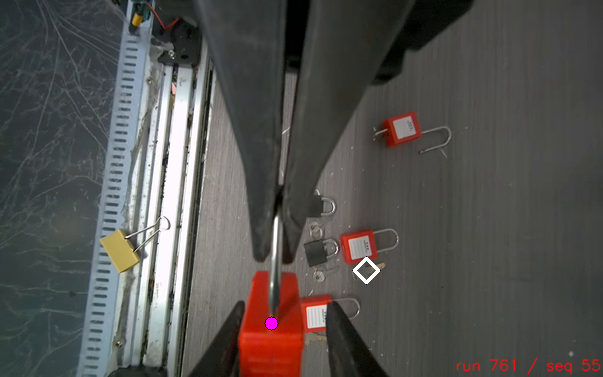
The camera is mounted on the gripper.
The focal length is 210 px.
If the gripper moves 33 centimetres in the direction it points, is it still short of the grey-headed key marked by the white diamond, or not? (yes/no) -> no
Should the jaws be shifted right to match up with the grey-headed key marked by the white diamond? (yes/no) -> yes
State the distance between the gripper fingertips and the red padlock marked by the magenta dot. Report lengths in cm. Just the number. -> 2.4
